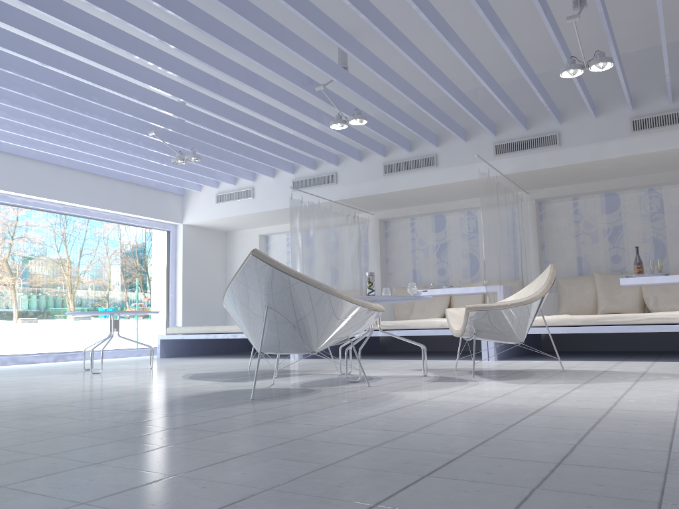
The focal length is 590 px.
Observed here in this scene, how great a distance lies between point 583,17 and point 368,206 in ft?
12.0

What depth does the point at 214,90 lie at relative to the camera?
17.3ft

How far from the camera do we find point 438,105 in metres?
7.09

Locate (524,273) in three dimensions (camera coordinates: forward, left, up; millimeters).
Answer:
(6966, -2188, -224)

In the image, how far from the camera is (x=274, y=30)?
14.1 feet

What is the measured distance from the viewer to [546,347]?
714 centimetres

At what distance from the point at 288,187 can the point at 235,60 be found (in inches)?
94.6

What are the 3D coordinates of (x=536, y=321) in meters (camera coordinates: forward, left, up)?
(5.30, -1.77, -0.61)

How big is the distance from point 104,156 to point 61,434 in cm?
573

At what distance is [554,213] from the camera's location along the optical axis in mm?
7434

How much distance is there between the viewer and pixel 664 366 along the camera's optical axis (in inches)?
170

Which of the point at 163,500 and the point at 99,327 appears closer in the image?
the point at 163,500

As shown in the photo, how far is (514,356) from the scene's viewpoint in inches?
237

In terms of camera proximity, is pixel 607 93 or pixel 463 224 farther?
pixel 463 224

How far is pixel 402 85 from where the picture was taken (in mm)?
5367

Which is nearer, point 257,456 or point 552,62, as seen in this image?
point 257,456

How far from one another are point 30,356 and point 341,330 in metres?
5.41

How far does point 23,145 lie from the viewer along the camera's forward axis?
261 inches

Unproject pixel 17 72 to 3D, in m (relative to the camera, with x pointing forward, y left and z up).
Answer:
(4.79, 2.62, 1.48)

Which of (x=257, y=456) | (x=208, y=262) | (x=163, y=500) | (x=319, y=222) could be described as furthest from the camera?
(x=208, y=262)

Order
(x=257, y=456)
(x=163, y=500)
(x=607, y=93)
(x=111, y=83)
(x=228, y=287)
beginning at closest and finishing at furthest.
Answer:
(x=163, y=500) → (x=257, y=456) → (x=228, y=287) → (x=111, y=83) → (x=607, y=93)

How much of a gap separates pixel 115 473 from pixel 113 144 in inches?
238

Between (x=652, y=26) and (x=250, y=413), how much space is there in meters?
5.32
